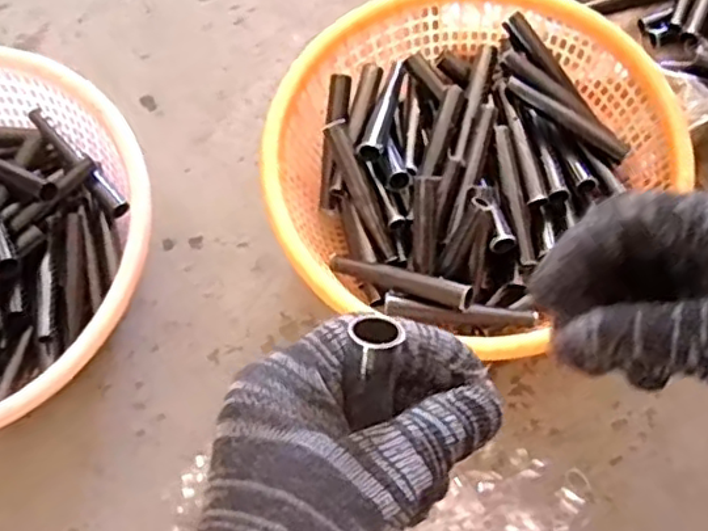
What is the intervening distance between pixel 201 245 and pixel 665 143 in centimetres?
50.3

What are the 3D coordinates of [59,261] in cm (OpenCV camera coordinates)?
(-29.9, -0.1, 77.1)

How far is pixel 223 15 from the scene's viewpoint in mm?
936

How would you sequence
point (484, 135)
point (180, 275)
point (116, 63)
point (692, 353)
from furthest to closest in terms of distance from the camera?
1. point (116, 63)
2. point (180, 275)
3. point (484, 135)
4. point (692, 353)

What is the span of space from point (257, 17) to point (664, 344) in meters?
0.79

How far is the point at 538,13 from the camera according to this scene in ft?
2.58

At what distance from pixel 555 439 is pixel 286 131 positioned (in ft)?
1.33

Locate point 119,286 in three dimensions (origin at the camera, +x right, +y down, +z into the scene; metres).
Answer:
(-0.219, 0.023, 0.707)

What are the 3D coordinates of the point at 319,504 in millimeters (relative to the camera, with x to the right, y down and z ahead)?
(-10, 72, 215)

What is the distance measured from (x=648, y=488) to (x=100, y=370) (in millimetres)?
572

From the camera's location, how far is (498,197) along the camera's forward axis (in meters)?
0.74

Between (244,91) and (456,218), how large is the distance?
33.8 centimetres

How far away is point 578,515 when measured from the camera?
2.219 feet

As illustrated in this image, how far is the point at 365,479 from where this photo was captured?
22.2cm

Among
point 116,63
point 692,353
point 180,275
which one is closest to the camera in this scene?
point 692,353

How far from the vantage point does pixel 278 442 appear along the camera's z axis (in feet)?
0.73

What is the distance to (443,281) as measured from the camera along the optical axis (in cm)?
68.1

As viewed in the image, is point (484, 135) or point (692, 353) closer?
point (692, 353)

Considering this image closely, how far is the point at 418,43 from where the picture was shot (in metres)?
0.82

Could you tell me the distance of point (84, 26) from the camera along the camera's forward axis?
3.085 ft

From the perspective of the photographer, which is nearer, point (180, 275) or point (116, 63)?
point (180, 275)

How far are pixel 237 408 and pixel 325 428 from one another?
0.03 meters

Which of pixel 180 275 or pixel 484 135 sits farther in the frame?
pixel 180 275
